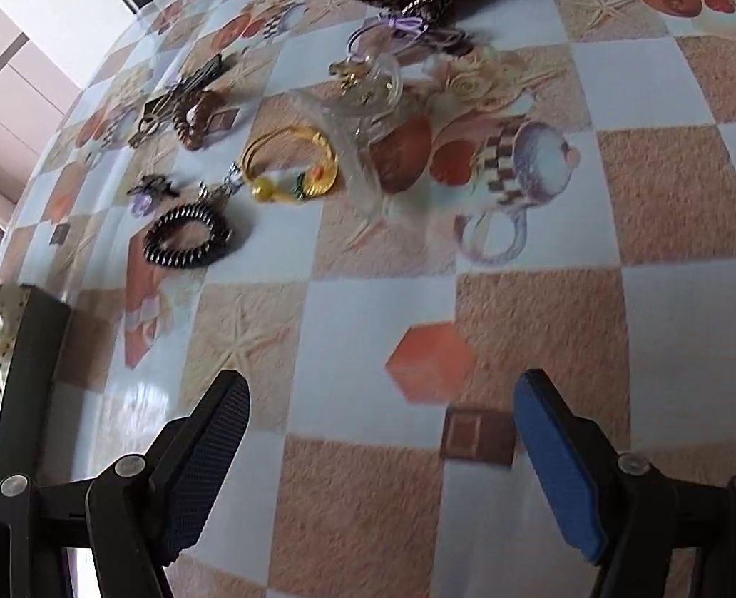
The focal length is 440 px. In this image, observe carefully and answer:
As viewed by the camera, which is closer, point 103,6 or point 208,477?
point 208,477

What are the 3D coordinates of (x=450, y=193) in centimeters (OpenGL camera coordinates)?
(3.5, 4.5, -18.3)

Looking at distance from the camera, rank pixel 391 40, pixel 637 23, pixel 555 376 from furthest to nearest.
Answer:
pixel 391 40 → pixel 637 23 → pixel 555 376

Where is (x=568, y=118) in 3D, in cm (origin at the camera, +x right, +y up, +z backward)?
(9.2, 8.1, -17.3)

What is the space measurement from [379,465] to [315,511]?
3.2 cm

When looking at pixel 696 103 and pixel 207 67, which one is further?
pixel 207 67

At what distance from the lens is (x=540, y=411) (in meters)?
0.097

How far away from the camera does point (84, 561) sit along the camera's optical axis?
0.182 metres

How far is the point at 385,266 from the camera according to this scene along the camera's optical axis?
181 mm

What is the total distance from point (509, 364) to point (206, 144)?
0.762 ft

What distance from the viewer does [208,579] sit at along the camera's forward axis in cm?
15.6

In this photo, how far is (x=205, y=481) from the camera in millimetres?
86

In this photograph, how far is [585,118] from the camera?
0.170m

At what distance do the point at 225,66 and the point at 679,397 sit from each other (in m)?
0.360

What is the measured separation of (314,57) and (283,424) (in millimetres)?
230

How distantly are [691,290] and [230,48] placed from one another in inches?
14.28

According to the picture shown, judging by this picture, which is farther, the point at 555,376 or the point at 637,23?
the point at 637,23

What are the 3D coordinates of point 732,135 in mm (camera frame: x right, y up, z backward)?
(162, 69, -134)

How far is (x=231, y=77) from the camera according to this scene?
290 millimetres

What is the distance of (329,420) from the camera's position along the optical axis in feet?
0.542

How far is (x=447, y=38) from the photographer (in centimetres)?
21.3

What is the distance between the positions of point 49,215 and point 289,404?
1.070 feet

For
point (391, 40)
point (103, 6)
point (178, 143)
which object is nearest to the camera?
point (391, 40)
